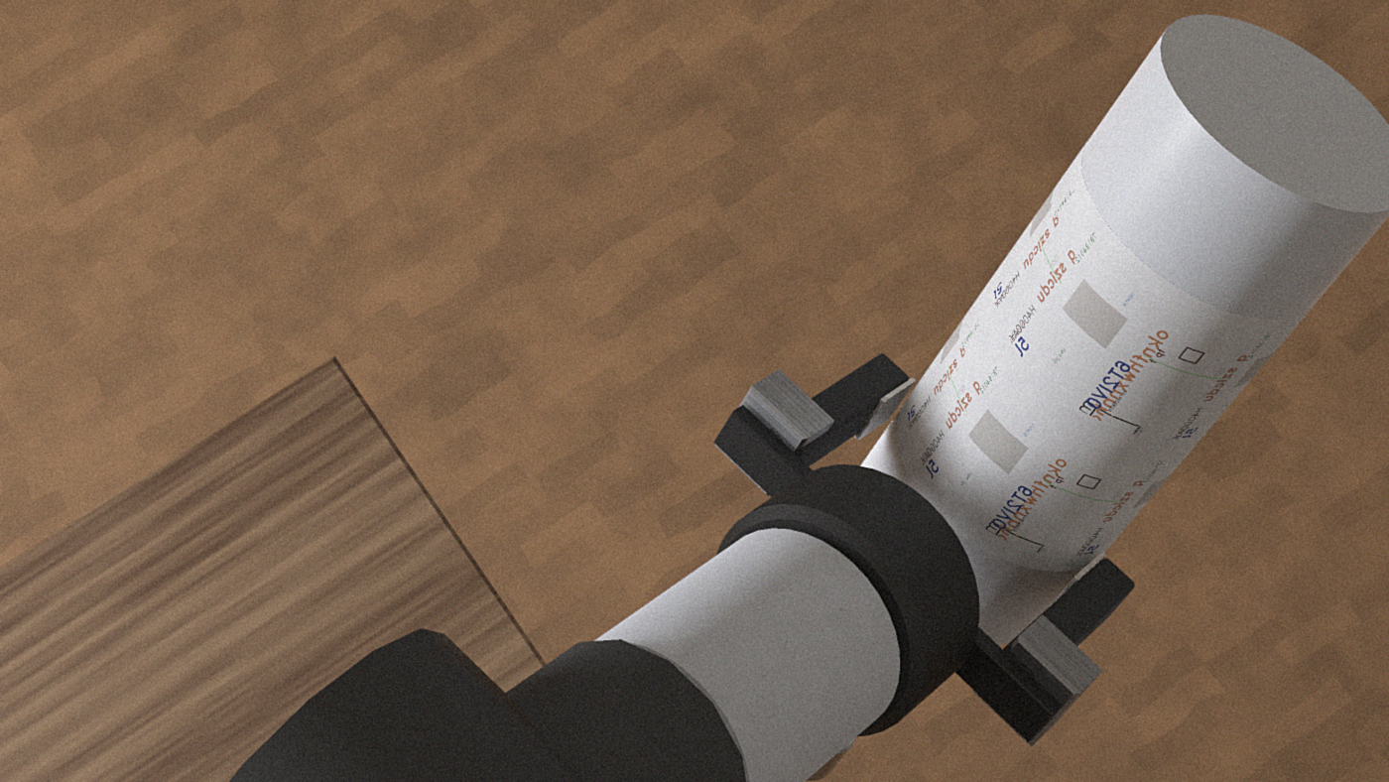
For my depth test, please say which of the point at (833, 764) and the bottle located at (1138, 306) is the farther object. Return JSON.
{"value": "point at (833, 764)"}
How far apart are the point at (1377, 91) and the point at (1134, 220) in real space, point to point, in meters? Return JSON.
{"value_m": 1.57}
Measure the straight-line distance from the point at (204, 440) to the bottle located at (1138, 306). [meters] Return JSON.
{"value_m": 0.50}
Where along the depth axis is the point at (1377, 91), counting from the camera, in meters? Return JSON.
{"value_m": 2.03}
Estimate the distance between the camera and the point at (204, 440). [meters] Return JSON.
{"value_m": 0.94}
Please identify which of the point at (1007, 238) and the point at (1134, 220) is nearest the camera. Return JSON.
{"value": "point at (1134, 220)"}
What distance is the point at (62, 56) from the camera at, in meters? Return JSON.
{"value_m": 2.05}
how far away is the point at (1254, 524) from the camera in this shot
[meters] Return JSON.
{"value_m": 1.88}
